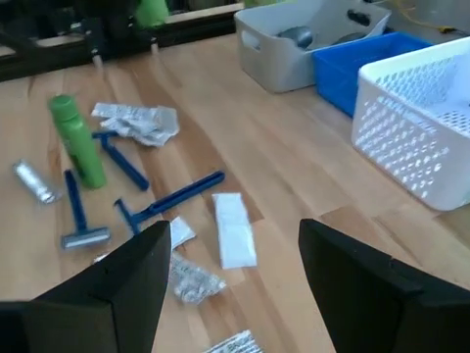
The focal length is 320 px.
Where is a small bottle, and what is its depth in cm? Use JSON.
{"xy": [71, 126], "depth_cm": 28.7}
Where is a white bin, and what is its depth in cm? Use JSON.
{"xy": [435, 131], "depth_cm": 25.2}
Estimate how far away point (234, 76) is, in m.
0.51
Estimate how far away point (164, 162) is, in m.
0.36
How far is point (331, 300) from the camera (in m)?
0.08
